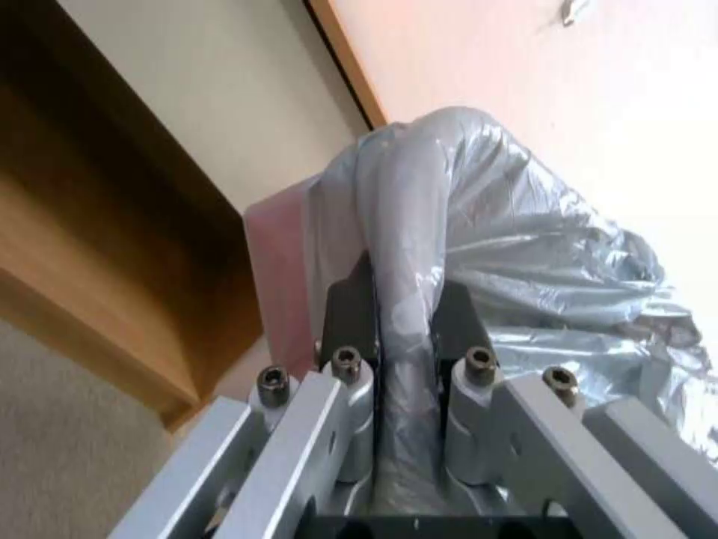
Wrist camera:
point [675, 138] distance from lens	34.9in.
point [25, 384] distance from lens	15.4in.
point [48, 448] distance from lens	15.4in.
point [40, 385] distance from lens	15.8in.
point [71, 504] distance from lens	15.6in.
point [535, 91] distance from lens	30.0in.
